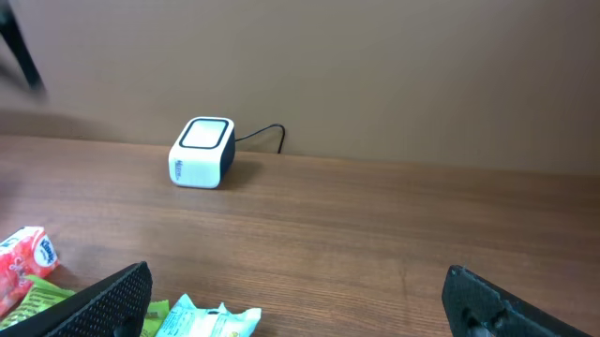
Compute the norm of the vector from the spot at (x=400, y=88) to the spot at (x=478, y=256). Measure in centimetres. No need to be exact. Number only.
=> 31
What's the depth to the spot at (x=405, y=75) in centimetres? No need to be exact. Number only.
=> 54
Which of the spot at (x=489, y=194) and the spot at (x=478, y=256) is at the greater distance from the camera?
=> spot at (x=489, y=194)
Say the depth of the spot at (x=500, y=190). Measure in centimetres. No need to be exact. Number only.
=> 50
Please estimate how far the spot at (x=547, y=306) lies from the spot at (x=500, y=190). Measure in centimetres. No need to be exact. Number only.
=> 24
